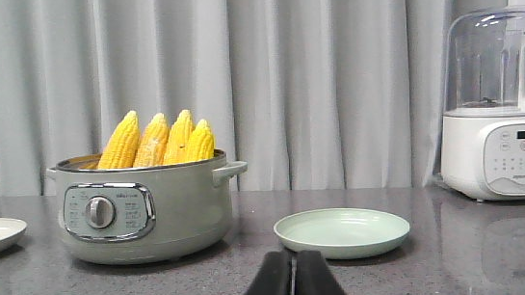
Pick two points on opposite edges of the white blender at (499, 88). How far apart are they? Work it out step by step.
Physical size: about 35.2 cm
Edge pixels: (497, 9), (504, 198)
Size in the image = sqrt((504 - 497)^2 + (198 - 9)^2) = 189 px
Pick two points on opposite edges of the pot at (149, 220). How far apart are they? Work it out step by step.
Physical size: about 12.1 cm
Edge pixels: (147, 168), (151, 261)
Size in the image = sqrt((151 - 147)^2 + (261 - 168)^2) = 93 px
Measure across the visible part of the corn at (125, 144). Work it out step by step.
Physical size: about 4.2 cm
Edge pixels: (111, 137), (136, 150)
Size in the image = sqrt((136 - 111)^2 + (150 - 137)^2) = 28 px
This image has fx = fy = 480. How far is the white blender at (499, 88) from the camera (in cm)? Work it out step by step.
Depth = focal length * physical size / size in the image = 480 * 35.2 / 189 = 89.4 cm
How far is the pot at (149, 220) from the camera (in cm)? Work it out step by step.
Depth = focal length * physical size / size in the image = 480 * 12.1 / 93 = 62.5 cm
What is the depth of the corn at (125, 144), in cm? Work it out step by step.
Depth = focal length * physical size / size in the image = 480 * 4.2 / 28 = 72.0 cm
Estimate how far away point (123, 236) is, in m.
0.600
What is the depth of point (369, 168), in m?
1.117
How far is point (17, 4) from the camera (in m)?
1.111
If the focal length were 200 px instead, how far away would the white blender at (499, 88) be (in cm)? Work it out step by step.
Depth = focal length * physical size / size in the image = 200 * 35.2 / 189 = 37.2 cm
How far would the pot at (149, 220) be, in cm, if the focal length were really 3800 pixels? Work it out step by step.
Depth = focal length * physical size / size in the image = 3800 * 12.1 / 93 = 494.4 cm
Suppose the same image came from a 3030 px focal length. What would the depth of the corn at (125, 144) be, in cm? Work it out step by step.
Depth = focal length * physical size / size in the image = 3030 * 4.2 / 28 = 454.5 cm
